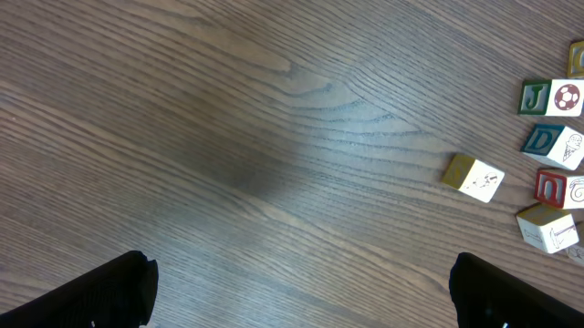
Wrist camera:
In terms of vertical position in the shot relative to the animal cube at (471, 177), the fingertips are further down.
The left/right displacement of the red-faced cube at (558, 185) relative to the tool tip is 0.240 m right.
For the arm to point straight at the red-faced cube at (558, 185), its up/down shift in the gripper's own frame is 0.061 m down.
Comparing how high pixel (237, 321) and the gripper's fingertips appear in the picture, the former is lower.
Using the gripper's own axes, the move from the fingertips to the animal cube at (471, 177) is 0.151 m right, 0.047 m down and 0.149 m forward.
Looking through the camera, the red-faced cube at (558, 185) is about 0.265 m away.
